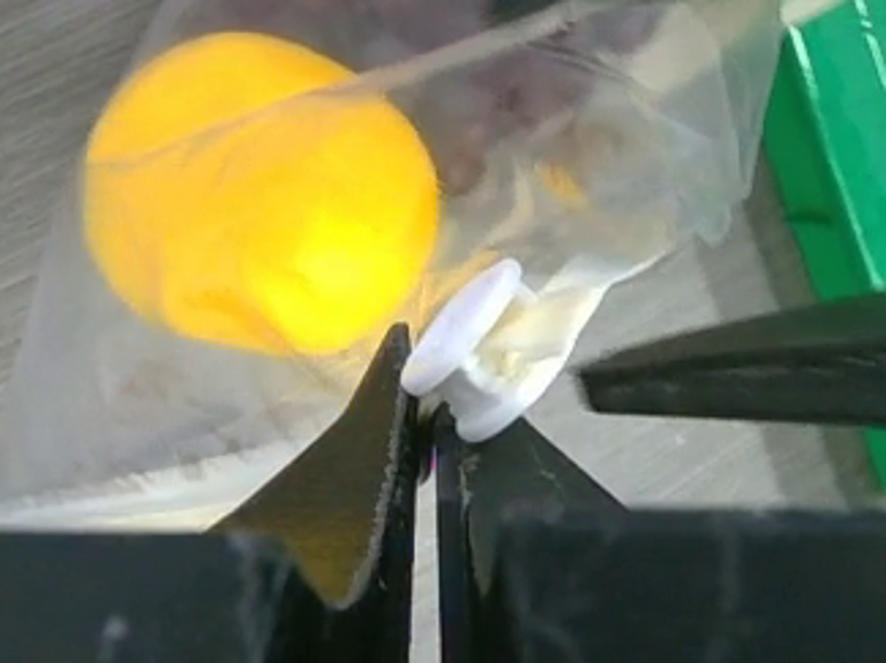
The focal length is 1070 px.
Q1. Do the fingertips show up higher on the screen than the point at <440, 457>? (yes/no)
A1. yes

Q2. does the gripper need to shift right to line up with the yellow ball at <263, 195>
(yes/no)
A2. no

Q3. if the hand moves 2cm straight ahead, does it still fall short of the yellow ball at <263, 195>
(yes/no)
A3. yes

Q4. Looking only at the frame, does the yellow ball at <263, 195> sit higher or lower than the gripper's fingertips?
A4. higher

